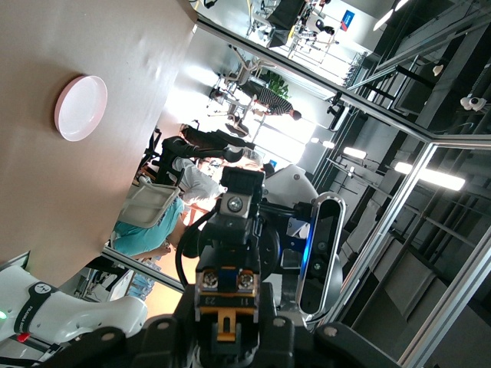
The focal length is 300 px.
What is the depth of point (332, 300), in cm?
25.2
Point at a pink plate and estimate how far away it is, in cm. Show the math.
Pixel: (82, 100)
Opposite edges: (64, 138), (95, 77)
Span in the image = √((95 − 64)² + (138 − 77)²) = 68 px
Real span ≈ 17.5 cm
Depth = focal length × real span / span in the image = 300 × 17.5 / 68 = 77.2 cm
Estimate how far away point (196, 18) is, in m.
1.21
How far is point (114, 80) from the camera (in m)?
0.86
